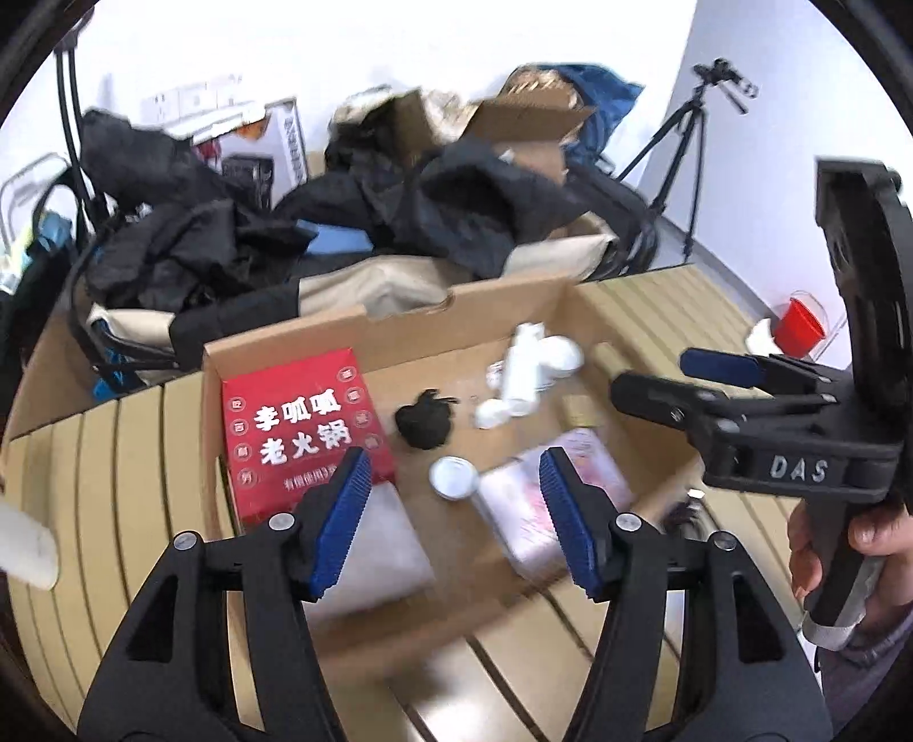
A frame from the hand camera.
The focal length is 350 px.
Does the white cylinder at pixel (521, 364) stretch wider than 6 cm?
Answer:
Nope
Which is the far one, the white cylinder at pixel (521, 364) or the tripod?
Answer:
The tripod
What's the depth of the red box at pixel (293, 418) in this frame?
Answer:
~20.9 cm
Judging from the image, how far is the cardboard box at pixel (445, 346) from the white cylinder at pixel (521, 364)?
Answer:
~6.7 cm
